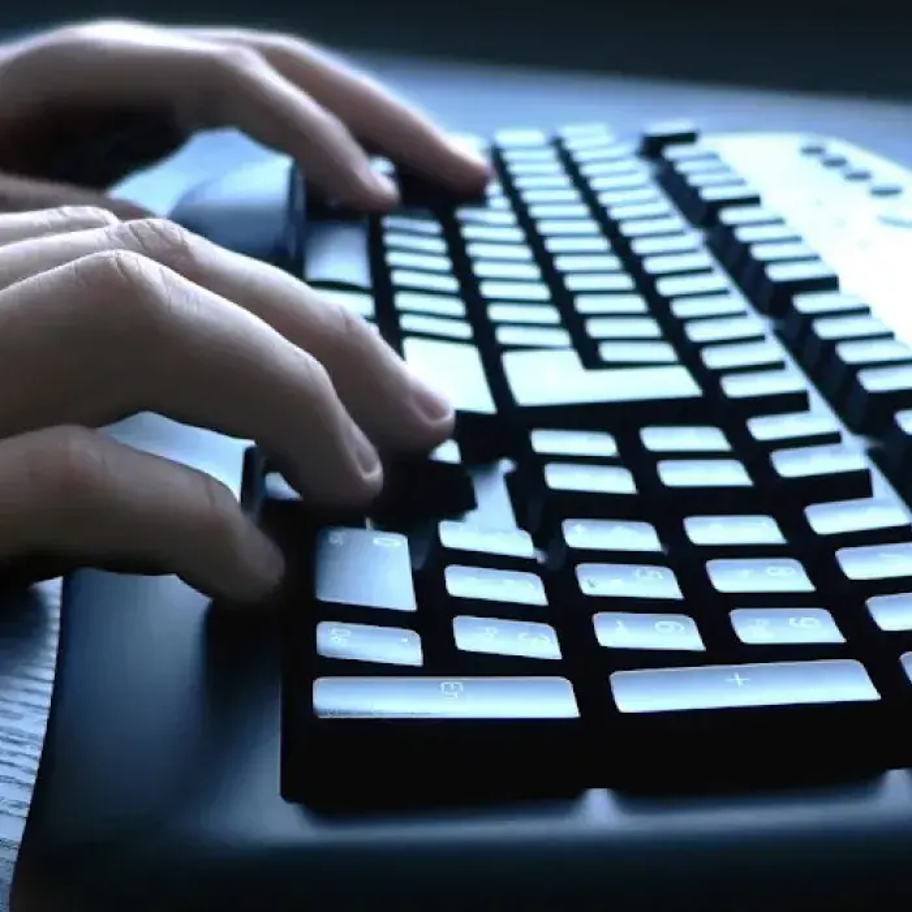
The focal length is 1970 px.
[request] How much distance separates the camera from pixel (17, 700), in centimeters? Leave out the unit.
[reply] 27.0
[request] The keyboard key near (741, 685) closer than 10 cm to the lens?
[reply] No
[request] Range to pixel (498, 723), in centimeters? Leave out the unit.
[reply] 23.6
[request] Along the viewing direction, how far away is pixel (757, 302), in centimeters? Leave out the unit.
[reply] 35.2
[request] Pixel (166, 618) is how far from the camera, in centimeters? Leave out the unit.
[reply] 25.8
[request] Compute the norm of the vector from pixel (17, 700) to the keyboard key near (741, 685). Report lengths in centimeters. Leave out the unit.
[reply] 9.9
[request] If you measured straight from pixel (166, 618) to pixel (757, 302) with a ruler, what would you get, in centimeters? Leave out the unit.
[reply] 14.0
